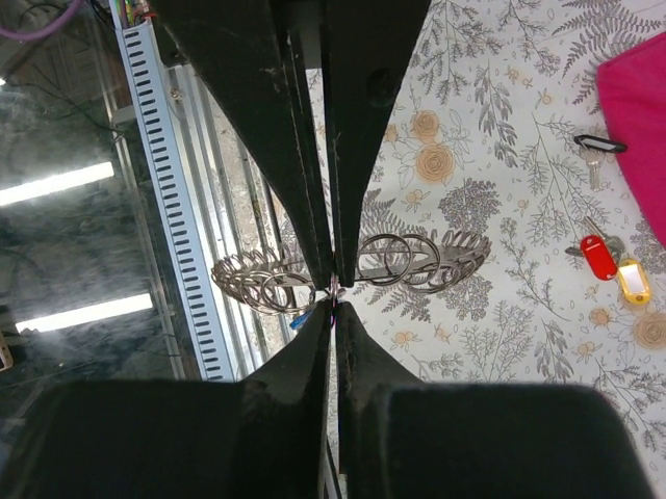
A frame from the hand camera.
For the black clip located at (608, 145), what's the left/right correction for the gripper?
Answer:
Right by 10.4 in
How far are the pincers' tips from the pink cloth located at (640, 104)?
Answer:
16.0 in
The slotted metal rail located at (168, 187): left or right of the hand?
Answer:
Left
Left or right: where is the yellow tag located at (632, 282) relative to the jaws?
Answer:
Right
Is the yellow tag located at (632, 282) still farther away than 3 in along the line the tool tip is pointing? Return a boolean.
Answer:
True
Would moving the gripper 20 in in its pointing direction leave it still before the slotted metal rail located at (168, 187)? Return a boolean.
Answer:
False
what sideways move puts the gripper in line with the red tag located at (595, 257)?
Answer:
Right by 10.4 in
